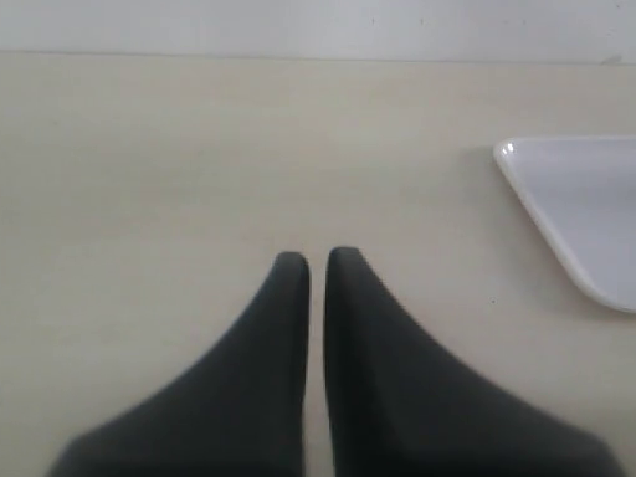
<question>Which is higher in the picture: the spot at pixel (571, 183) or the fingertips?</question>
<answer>the spot at pixel (571, 183)</answer>
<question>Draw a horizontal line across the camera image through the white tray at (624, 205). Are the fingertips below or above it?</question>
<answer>below</answer>
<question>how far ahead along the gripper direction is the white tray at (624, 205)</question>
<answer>31.2 centimeters</answer>
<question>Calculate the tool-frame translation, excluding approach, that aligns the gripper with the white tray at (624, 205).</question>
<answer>right 22.4 centimeters, down 11.9 centimeters</answer>
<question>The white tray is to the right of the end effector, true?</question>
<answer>yes</answer>
